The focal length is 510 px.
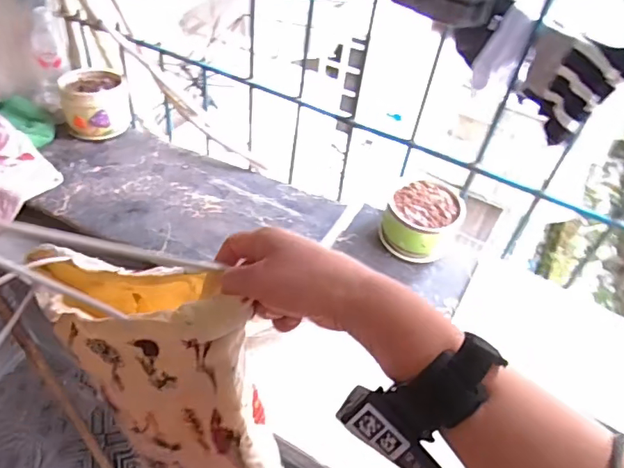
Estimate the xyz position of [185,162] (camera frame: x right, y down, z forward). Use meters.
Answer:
(-0.271, -0.153, 1.078)

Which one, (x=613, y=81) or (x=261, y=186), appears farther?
(x=261, y=186)

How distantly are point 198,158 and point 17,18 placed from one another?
47.0 cm

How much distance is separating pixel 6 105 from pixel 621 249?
4.048 feet

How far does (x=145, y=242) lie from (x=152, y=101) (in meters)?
0.725

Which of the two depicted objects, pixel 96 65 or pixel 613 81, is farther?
pixel 96 65

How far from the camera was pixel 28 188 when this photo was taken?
927 millimetres

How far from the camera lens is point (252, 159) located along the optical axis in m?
1.091

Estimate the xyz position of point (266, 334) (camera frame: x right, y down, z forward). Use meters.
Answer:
(-0.073, 0.159, 0.814)

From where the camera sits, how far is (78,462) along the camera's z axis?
132.6 centimetres

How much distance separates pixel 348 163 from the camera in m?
0.988

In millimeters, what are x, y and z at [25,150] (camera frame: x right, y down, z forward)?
(-563, -164, 969)

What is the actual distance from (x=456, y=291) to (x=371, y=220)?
0.648 ft

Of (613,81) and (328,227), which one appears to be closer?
(613,81)

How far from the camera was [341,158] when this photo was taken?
992 millimetres

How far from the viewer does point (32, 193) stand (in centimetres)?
92.0

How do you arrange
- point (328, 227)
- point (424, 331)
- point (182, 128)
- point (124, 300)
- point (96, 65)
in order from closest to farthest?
point (424, 331), point (124, 300), point (328, 227), point (96, 65), point (182, 128)

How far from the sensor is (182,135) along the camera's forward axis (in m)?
1.324

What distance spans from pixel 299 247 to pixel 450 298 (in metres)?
0.597

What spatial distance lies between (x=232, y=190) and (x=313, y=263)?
2.287ft

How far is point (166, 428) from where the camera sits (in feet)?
1.503

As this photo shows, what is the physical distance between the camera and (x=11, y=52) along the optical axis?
1053 millimetres

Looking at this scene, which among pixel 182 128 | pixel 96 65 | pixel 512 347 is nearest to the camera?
pixel 512 347
